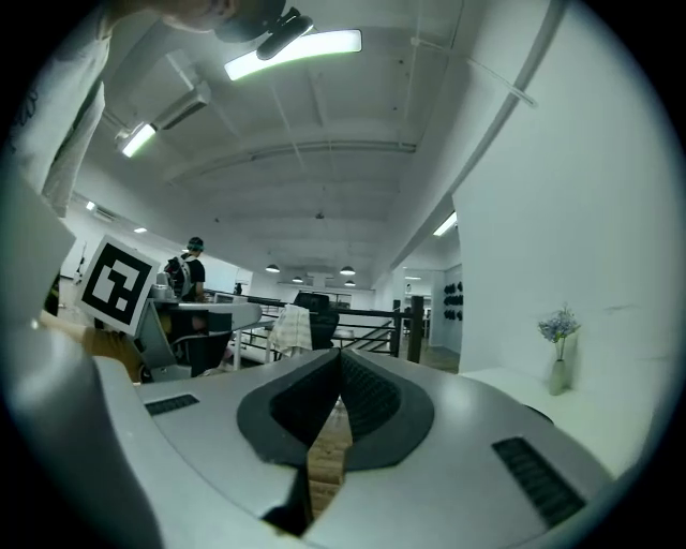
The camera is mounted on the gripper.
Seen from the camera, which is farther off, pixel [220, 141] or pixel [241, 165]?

Pixel [241, 165].

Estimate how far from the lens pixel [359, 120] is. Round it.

6 ft.

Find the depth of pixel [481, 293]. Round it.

3 ft.

